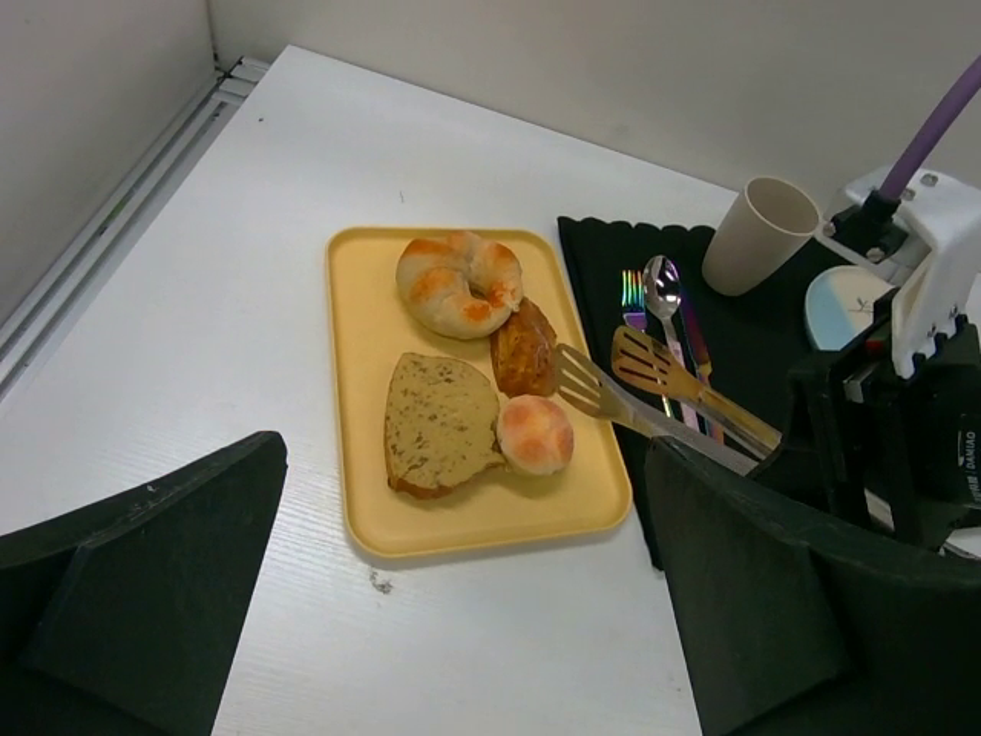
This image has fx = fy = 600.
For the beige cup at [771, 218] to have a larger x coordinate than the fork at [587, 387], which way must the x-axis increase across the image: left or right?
right
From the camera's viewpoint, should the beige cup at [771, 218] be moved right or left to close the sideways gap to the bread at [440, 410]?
left
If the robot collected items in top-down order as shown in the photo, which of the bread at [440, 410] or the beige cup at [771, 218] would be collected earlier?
the beige cup
